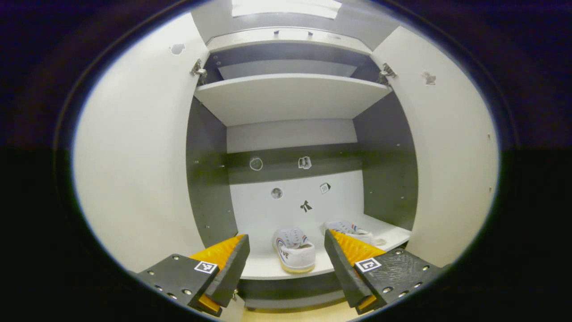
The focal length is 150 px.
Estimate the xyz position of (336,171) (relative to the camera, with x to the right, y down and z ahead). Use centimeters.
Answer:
(19.7, 3.9, 52.7)

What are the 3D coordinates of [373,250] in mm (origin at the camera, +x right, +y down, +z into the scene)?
(76, 86, 82)

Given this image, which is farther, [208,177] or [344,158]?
[344,158]

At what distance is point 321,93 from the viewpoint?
338 millimetres

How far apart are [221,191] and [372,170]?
52.9cm

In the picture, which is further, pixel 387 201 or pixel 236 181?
pixel 236 181

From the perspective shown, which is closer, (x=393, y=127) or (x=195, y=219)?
(x=195, y=219)

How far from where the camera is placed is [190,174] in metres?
0.248

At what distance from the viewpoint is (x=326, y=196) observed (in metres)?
0.519

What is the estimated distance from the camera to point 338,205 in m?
0.519

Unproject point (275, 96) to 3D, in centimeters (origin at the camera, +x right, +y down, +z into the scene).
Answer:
(-2.6, -19.8, 34.2)

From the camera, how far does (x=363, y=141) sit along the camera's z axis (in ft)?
1.606

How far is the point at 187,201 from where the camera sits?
0.196 meters

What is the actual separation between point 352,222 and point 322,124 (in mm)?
456

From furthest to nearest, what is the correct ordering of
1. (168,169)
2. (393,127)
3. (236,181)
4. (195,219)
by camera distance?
1. (236,181)
2. (393,127)
3. (195,219)
4. (168,169)

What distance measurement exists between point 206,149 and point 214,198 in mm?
155

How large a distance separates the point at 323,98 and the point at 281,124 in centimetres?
21.0

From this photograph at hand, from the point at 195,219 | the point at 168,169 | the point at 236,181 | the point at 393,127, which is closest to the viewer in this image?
the point at 168,169

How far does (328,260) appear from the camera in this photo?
25.3 cm

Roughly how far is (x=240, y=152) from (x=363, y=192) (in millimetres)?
525

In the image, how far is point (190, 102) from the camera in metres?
0.217

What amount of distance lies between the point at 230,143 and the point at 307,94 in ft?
1.126

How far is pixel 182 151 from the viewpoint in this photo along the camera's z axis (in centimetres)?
20.2
